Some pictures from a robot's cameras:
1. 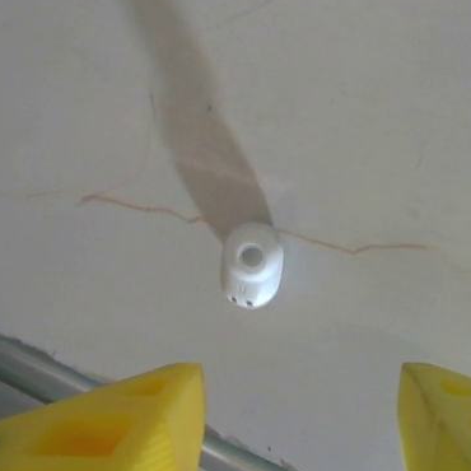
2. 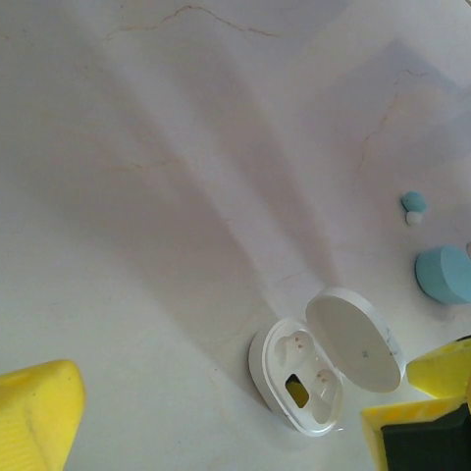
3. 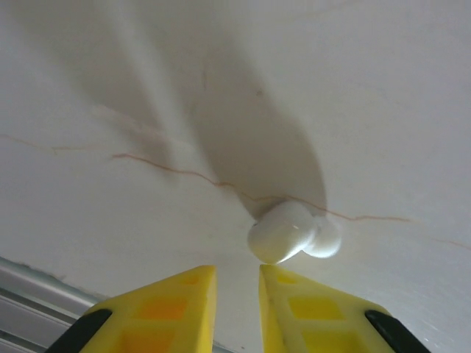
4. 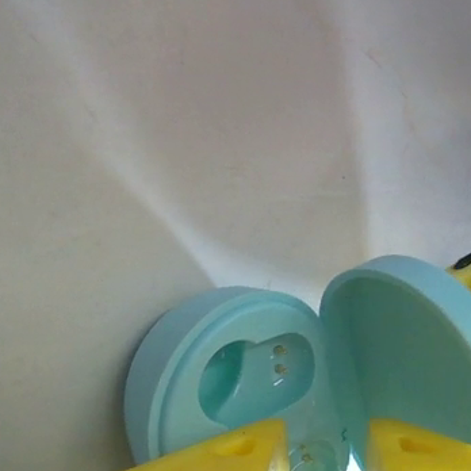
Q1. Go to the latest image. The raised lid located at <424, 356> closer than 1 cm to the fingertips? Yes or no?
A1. no

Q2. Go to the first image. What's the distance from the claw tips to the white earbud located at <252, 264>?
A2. about 3.6 cm

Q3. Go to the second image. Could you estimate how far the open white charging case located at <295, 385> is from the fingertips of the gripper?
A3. about 9.6 cm

